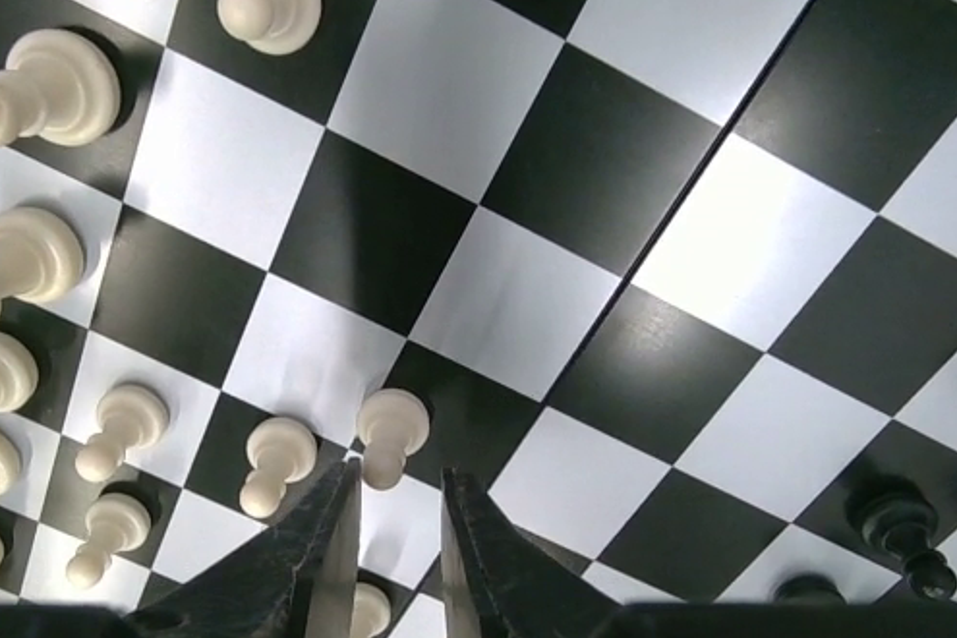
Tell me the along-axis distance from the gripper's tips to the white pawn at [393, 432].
Estimated 0.013 meters.
